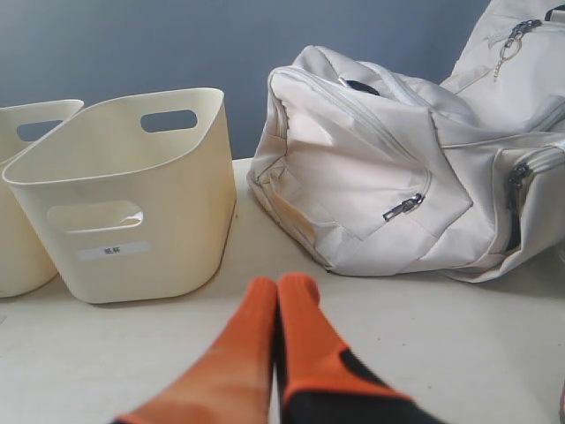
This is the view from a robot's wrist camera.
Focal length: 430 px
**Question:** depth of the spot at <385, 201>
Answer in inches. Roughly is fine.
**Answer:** Close to 17 in.

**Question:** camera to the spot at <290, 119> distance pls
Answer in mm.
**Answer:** Roughly 529 mm.

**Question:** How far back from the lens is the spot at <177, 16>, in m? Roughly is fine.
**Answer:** Its depth is about 0.76 m.

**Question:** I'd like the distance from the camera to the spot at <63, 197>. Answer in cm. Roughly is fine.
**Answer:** Somewhere near 35 cm.

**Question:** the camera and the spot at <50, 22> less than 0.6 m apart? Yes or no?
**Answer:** No.

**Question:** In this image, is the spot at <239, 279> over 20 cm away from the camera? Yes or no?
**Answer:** Yes.

